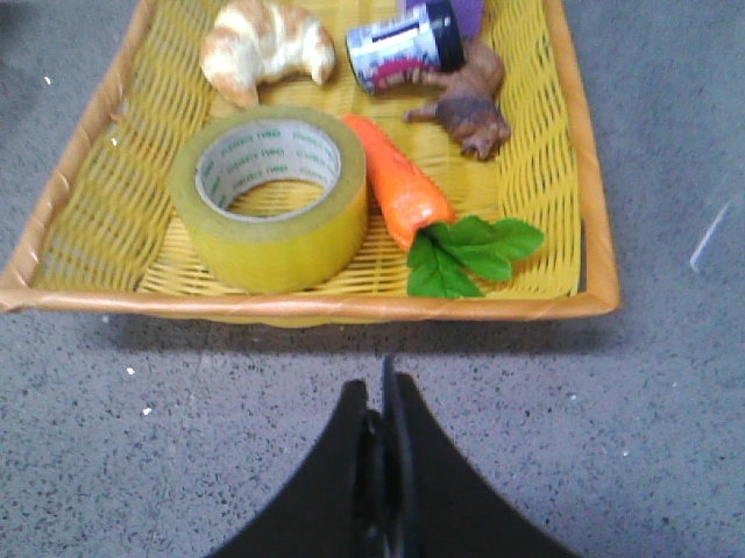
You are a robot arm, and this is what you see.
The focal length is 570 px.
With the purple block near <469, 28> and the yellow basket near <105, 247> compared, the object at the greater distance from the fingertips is the purple block.
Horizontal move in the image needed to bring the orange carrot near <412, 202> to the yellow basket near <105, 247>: left.
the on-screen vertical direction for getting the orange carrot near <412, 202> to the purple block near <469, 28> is up
